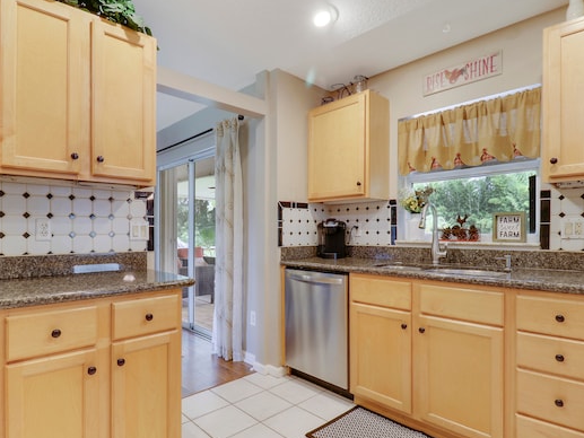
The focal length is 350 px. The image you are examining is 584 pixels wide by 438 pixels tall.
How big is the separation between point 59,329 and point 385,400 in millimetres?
1854

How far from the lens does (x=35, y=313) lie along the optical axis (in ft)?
4.27

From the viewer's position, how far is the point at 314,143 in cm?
303

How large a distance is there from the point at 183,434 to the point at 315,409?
0.85 meters

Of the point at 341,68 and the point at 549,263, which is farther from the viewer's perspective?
the point at 341,68

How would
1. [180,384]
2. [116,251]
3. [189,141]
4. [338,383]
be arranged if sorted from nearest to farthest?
[180,384], [116,251], [338,383], [189,141]

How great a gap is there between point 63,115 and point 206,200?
7.94 feet

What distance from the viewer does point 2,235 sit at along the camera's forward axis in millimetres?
1718

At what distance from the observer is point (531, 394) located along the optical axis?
1.68 m

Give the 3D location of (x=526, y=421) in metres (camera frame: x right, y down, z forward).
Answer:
(1.11, 0.96, 1.70)

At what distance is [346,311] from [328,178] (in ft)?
3.64

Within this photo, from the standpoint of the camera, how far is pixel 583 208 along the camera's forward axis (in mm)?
2084

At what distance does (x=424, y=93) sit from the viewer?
2732 millimetres

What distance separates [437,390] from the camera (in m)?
1.97

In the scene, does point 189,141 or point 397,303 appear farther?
point 189,141

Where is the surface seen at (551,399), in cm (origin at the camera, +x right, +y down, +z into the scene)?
(118, 82, 163)

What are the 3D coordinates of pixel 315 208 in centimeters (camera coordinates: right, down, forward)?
(21, -10, 319)

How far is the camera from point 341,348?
2441 mm

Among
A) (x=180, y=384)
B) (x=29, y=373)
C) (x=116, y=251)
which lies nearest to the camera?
(x=29, y=373)

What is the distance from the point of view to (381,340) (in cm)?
222

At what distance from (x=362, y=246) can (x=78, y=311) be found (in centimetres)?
223

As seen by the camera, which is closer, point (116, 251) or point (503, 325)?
point (503, 325)

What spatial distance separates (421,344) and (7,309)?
200 cm
